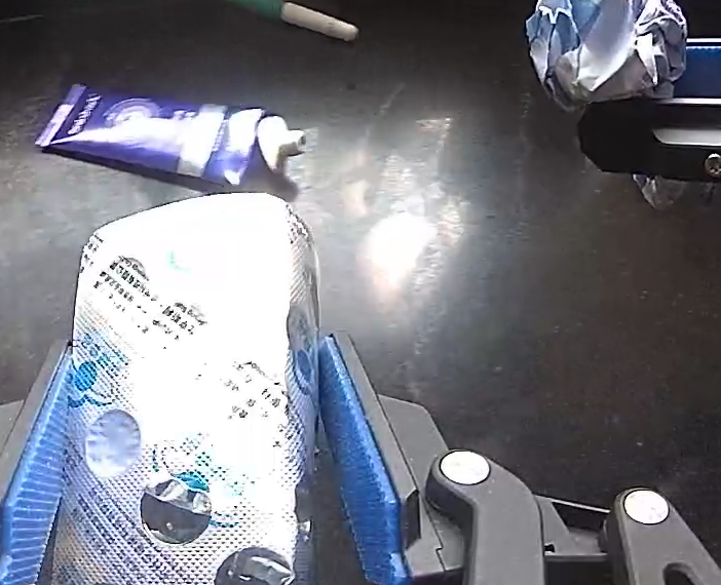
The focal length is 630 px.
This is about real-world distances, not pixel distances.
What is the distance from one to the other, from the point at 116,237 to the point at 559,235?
0.290 meters

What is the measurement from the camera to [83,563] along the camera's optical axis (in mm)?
89

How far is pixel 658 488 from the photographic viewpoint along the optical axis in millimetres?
288

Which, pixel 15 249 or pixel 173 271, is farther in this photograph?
pixel 15 249

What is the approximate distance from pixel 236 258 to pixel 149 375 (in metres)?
0.026

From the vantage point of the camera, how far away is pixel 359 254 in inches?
12.75

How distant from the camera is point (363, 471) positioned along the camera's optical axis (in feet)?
0.306

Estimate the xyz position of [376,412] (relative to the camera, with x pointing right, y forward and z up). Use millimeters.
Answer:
(3, 100, -19)

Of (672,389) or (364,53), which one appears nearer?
(672,389)

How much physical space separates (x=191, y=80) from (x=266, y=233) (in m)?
0.290

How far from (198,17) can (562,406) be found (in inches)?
13.36

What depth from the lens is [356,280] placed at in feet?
1.034

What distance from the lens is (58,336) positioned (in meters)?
0.269

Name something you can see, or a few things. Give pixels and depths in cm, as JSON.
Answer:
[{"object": "silver blister pack", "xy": [185, 514], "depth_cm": 9.2}, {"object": "green-and-white pen", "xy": [288, 10], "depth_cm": 39.7}, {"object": "purple tube", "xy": [165, 139], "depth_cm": 32.5}]

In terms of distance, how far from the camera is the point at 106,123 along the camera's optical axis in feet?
1.071

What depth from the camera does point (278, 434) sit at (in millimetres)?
98

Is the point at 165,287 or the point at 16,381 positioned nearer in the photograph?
the point at 165,287

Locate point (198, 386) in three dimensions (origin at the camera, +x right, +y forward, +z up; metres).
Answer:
(-0.026, 0.101, -0.016)
